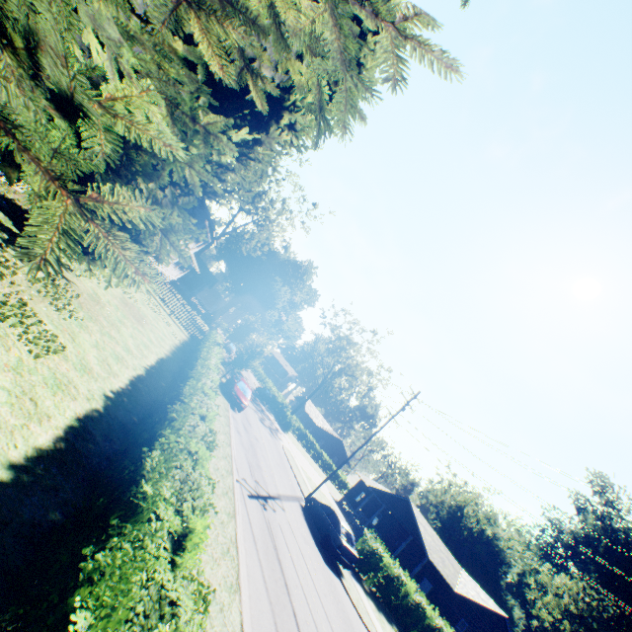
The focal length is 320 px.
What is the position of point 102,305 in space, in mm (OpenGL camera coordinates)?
(-8779, 426, -12977)

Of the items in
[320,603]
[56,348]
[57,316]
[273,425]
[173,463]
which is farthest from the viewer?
[273,425]

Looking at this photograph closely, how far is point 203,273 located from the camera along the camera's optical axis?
5822 centimetres

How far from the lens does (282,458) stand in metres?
27.1

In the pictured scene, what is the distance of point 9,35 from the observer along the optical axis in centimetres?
216

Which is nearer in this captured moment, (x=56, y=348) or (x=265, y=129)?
(x=56, y=348)

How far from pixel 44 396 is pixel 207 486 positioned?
3.96 meters

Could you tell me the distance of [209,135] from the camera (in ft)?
15.8

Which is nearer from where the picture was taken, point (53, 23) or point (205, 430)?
point (53, 23)

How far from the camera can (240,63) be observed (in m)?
4.60

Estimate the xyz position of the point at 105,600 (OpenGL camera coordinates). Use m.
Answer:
(-1.65, -2.23, -2.47)

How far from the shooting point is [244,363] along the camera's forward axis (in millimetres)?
26422

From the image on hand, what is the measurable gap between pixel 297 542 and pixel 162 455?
1249 centimetres

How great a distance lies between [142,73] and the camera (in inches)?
163

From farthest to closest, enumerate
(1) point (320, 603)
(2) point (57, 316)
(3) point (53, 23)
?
(1) point (320, 603) > (2) point (57, 316) > (3) point (53, 23)

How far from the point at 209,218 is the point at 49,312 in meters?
25.0

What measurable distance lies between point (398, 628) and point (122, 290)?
1068 inches

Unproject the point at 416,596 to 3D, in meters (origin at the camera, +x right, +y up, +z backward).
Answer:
(6.93, -19.43, -21.86)

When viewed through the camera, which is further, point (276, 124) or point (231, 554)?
point (276, 124)

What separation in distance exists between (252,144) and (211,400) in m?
10.6

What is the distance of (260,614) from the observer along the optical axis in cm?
750

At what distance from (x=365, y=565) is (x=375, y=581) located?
8.75ft

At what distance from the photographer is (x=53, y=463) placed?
5207 mm
